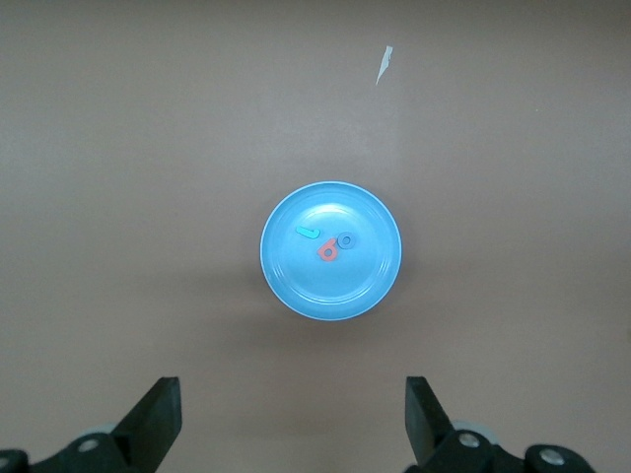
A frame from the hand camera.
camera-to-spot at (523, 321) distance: 0.577 m
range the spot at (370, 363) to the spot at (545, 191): 0.362 m
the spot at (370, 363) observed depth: 0.580 m
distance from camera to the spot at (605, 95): 0.539 m
